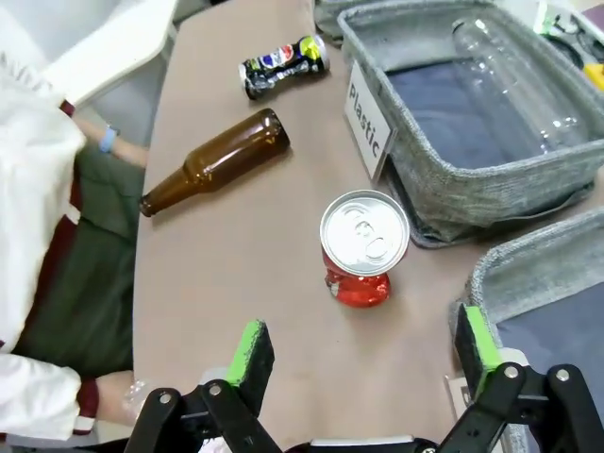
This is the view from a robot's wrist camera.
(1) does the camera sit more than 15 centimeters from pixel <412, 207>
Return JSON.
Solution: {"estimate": true}
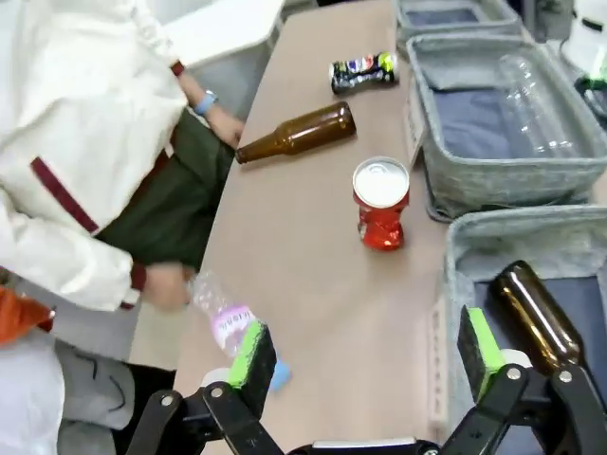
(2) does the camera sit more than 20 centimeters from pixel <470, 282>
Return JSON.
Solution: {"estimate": true}
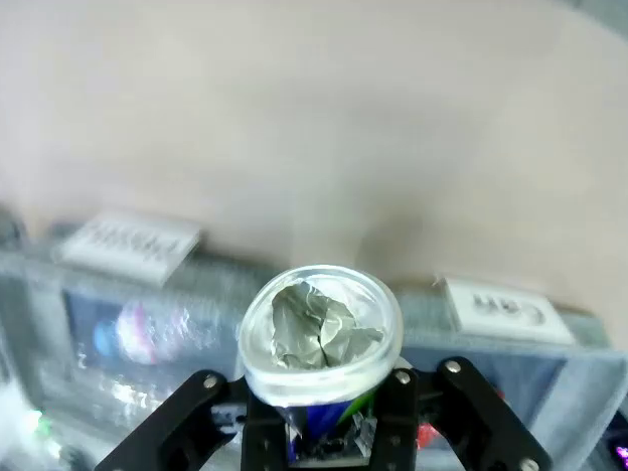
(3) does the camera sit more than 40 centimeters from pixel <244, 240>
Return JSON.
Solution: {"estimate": false}
